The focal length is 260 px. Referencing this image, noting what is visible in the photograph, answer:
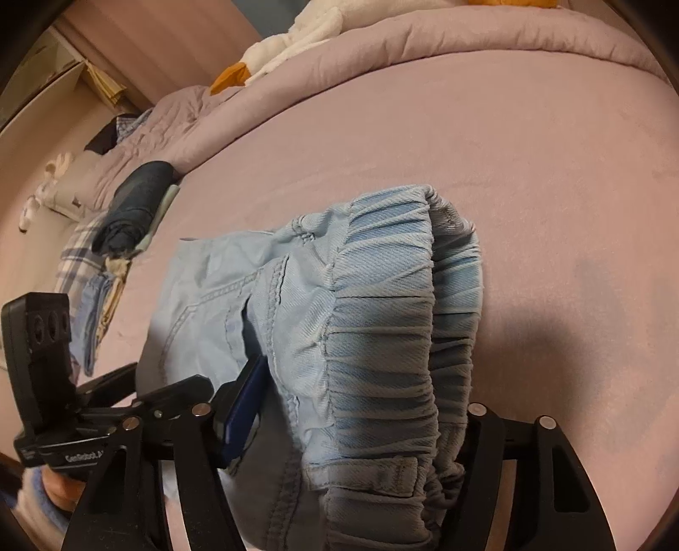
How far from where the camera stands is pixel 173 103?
77.2cm

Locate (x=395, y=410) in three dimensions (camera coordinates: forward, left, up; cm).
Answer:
(6.3, -1.5, -3.3)

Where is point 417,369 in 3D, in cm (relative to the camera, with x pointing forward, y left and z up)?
(6.4, -2.1, -2.2)

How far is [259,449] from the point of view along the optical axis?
3.62 inches

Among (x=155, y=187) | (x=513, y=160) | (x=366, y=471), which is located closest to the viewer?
(x=366, y=471)

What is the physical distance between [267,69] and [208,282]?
52.0 cm

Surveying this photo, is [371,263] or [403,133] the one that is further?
[403,133]

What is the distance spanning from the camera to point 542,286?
0.095 meters

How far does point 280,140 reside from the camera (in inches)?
12.27

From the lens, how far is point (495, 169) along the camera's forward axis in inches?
5.35

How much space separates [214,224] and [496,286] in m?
0.292

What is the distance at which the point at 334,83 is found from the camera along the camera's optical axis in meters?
0.333

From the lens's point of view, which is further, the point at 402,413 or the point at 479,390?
the point at 479,390

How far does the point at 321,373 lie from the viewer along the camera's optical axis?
7.5 centimetres

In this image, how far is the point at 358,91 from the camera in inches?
11.27

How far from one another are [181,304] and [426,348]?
0.185 m

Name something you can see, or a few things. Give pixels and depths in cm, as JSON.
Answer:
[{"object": "ruched waistband", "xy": [382, 338], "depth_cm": 6.9}]

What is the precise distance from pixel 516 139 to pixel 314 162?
186mm
